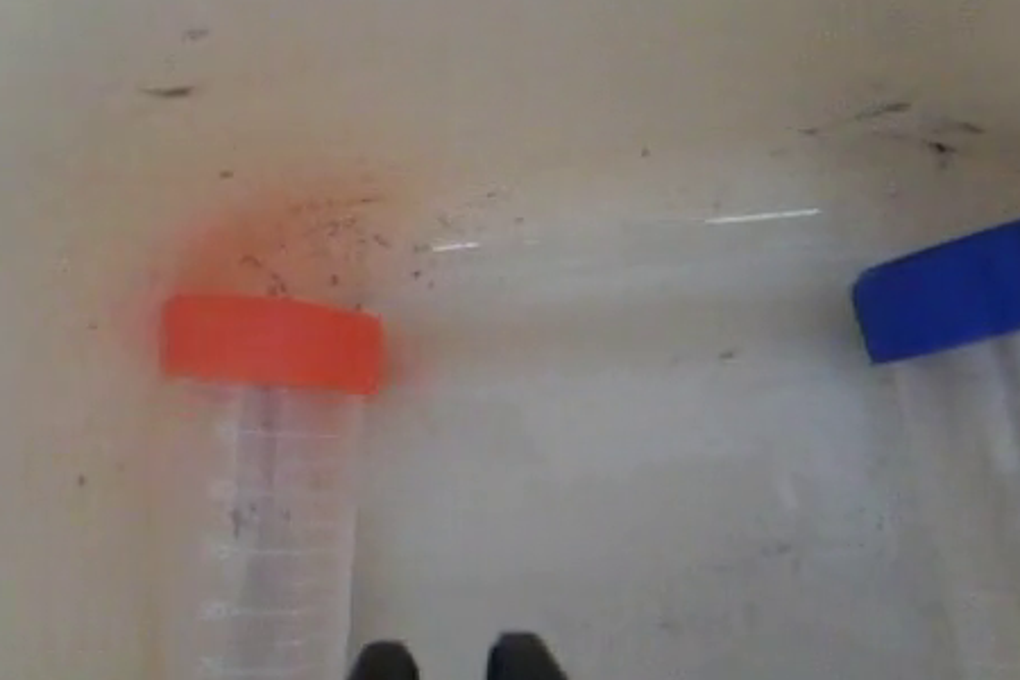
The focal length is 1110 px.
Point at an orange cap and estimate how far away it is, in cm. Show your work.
Pixel: (216, 336)
Edges: (162, 333), (381, 351)
Span in pixels = sqrt((381 - 162)^2 + (351 - 333)^2) = 220 px
Actual span ≈ 3.4 cm
Distance from the camera = focal length * actual span / span in pixels = 1110 * 3.4 / 220 = 17.2 cm
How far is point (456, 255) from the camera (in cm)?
18.3
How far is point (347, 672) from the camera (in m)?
0.18
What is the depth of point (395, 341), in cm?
18.7
